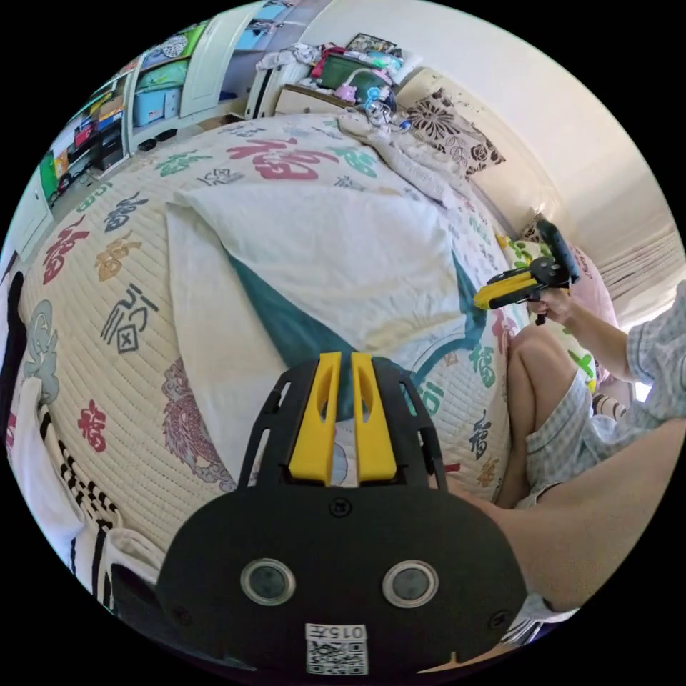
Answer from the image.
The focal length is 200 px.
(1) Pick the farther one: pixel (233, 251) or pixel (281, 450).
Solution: pixel (233, 251)
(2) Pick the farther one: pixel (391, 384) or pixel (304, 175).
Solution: pixel (304, 175)
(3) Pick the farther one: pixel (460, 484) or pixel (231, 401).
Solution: pixel (460, 484)
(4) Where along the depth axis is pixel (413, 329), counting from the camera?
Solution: 27.7 centimetres
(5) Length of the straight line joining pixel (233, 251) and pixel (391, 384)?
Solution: 21.6 centimetres
